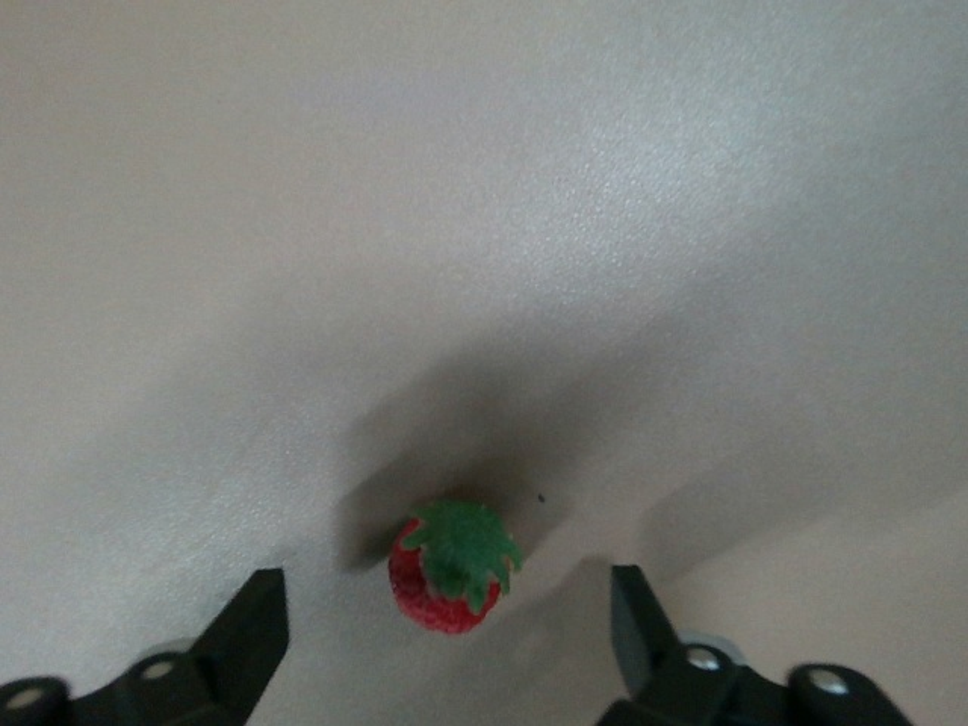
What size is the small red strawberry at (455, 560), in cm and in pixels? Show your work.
Real size ≈ 3.2 cm
Endpoints: (415, 620), (489, 510)
Size in pixels = sqrt((489 - 415)^2 + (620 - 510)^2) = 133 px
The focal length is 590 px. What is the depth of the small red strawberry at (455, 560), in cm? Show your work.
Depth = focal length * real size / size in pixels = 590 * 3.2 / 133 = 14.2 cm
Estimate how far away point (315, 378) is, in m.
0.16
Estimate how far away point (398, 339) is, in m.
0.16
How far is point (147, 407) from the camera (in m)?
0.17
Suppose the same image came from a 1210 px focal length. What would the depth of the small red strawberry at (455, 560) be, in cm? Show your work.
Depth = focal length * real size / size in pixels = 1210 * 3.2 / 133 = 29.1 cm
